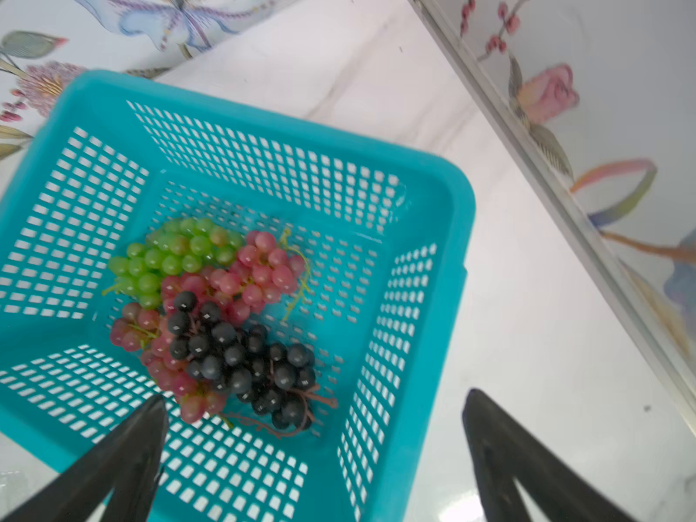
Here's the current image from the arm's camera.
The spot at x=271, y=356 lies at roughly 250 millimetres from the camera.
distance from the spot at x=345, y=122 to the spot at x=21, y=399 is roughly 359 millimetres
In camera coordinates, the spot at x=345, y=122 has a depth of 325 millimetres.
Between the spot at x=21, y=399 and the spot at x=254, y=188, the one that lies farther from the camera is the spot at x=254, y=188.
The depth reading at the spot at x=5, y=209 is 197 millimetres.
